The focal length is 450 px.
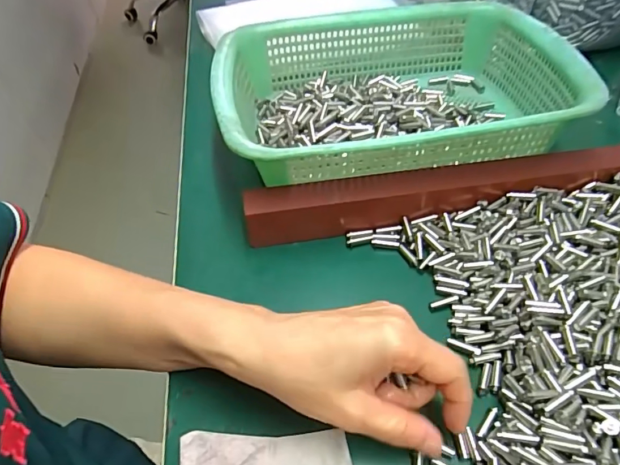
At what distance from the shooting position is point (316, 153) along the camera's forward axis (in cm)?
30.2

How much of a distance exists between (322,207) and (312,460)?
17.0 cm

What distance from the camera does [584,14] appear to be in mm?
502

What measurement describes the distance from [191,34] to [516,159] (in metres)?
0.432

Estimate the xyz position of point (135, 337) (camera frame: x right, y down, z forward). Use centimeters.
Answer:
(-10.0, 6.1, 26.1)

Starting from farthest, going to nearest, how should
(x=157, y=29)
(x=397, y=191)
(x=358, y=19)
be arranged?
1. (x=157, y=29)
2. (x=358, y=19)
3. (x=397, y=191)

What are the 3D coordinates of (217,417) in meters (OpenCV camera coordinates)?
(-0.054, 0.108, 0.257)

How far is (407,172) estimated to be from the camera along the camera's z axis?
1.147 feet

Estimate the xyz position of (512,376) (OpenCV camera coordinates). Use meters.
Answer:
(0.122, 0.087, 0.255)

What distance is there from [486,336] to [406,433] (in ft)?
0.314

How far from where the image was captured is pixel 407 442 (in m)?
0.218

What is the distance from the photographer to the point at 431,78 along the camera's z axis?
496 millimetres

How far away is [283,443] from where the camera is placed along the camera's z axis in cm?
24.3

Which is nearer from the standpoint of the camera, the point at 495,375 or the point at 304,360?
the point at 304,360

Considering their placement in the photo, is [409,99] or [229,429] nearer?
[229,429]

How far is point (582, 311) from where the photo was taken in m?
0.267

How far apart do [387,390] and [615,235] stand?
0.723 ft

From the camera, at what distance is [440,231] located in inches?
13.44

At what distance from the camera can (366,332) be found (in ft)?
0.703

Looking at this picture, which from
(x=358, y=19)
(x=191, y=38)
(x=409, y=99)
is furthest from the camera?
(x=191, y=38)

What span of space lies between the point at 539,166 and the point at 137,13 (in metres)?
2.711

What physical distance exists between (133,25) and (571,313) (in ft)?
9.120

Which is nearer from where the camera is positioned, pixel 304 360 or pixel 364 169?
pixel 304 360
